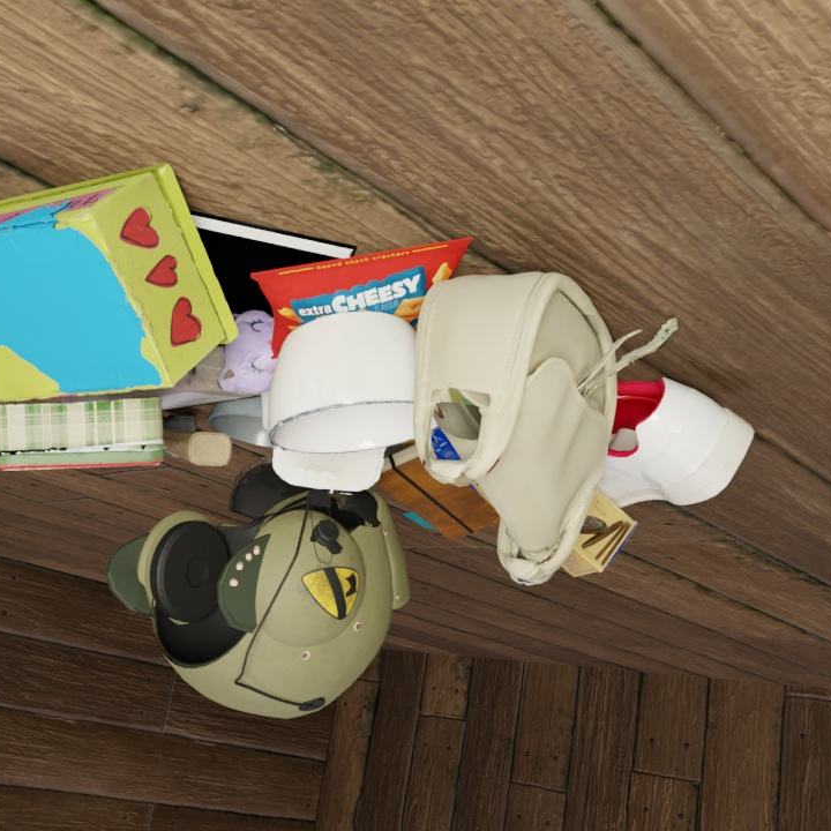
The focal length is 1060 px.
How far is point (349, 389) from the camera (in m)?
0.645
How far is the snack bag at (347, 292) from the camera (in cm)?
68.8
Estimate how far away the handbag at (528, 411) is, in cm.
66.3
